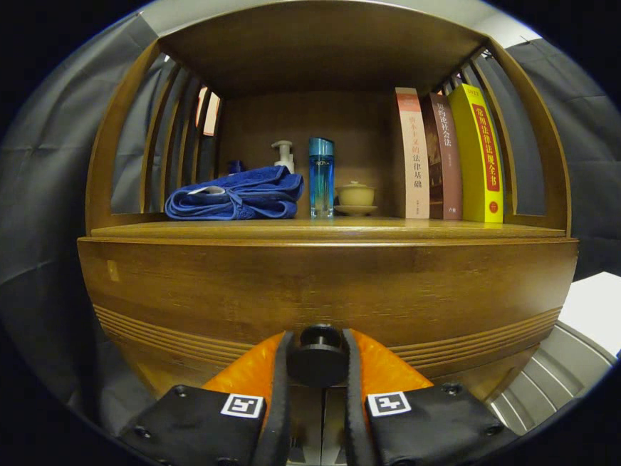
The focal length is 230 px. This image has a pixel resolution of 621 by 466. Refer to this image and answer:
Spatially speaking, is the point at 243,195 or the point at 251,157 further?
the point at 251,157

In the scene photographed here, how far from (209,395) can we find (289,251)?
107 millimetres

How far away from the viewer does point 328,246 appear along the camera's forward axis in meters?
0.146

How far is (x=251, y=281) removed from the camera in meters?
0.151

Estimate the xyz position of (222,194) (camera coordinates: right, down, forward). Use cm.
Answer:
(-11.3, -5.7, 28.1)

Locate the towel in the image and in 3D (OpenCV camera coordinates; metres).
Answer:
(238,194), at (-0.090, -0.055, 0.278)

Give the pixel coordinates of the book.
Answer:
[480, 155]

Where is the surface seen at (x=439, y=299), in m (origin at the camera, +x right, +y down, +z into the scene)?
(0.094, 0.055, 0.145)

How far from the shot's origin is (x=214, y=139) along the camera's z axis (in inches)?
19.65

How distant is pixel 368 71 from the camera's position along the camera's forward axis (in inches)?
15.44

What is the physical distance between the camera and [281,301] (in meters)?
0.151

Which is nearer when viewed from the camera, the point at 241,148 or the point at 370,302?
the point at 370,302

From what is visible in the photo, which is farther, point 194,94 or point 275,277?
point 194,94

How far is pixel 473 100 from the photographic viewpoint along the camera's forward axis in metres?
0.250

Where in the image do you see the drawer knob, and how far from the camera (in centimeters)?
(317, 360), 10.7 centimeters

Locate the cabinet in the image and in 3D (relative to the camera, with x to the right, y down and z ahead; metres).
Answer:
[323,291], at (0.009, 0.044, 0.149)

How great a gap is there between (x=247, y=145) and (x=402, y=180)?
0.374 m

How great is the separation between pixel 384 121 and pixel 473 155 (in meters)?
0.285

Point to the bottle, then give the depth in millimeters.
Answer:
[321,177], 461 millimeters

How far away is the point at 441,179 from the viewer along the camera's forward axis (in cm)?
33.5

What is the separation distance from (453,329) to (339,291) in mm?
106

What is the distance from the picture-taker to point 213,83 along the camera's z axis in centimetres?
41.3

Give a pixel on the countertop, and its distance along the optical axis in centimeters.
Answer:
(280,229), 15.0 centimeters
